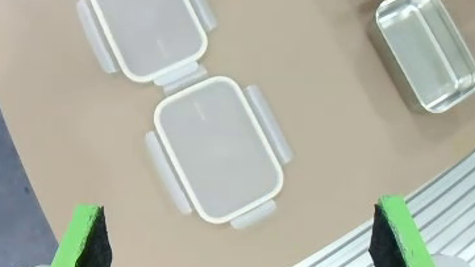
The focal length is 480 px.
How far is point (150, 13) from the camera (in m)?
0.681
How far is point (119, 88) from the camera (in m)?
0.651
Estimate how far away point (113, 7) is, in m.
0.675
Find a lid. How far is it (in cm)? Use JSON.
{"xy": [224, 162], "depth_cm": 64.8}
